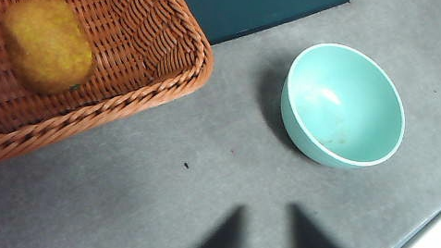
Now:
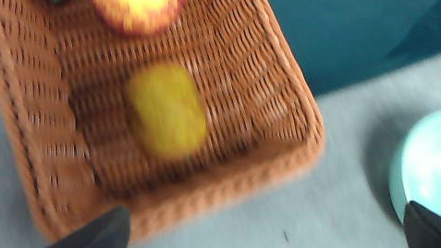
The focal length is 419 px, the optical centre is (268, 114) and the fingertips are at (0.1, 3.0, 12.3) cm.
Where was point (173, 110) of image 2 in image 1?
[54, 35]
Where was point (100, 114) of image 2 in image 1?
out of view
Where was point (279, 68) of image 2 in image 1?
[165, 3]
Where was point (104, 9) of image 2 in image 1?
out of view
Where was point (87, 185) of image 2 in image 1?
out of view
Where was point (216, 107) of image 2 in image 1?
[106, 50]
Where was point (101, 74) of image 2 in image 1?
out of view
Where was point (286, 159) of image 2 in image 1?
[176, 80]
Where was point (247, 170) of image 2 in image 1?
[137, 91]
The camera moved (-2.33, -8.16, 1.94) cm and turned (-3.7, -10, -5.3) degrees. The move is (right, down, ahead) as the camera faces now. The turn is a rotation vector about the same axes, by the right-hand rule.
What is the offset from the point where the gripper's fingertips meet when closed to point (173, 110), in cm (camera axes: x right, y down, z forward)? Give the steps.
Match in image 1: (54, 35)
Lens distortion: small
Without the rotation = (54, 35) rotated by (3.7, 10, 5.3) degrees = (146, -2)
Disparity in y = -2 - 110 = -112 px
Pixels from centre = -2 - 114 = -116 px
Depth = (focal length * move down - pixels from centre * move ahead) / disparity = (419 * (-8.16) - (-116) * 1.94) / (-112) = (-3419.04 - (-225.04)) / (-112) = -3194 / (-112) = 28.5 cm
Right of the camera = (x - centre x) * depth / focal length = (173 - 268) * 28.5 / 419 = -6.5 cm
Down from the camera = (y - centre y) * depth / focal length = (110 - 114) * 28.5 / 419 = -0.3 cm
From the fingertips = (right, down, depth) - fingertips = (-6.5, -0.3, 28.5) - (0.1, 3.0, 12.3) = (-6.6, -3.3, 16.2) cm
Between the fingers? no
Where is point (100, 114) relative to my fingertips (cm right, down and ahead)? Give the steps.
Match in image 1: out of view, so can't triangulate
Estimated depth ~ 32.0 cm
Right of the camera = (x - centre x) * depth / focal length = (100 - 268) * 32.0 / 419 = -12.8 cm
Down from the camera = (y - centre y) * depth / focal length = (114 - 114) * 32.0 / 419 = 0.0 cm
From the fingertips = (right, down, depth) - fingertips = (-12.8, 0.0, 32.0) - (0.1, 3.0, 12.3) = (-12.9, -3.0, 19.7) cm
Between the fingers? no
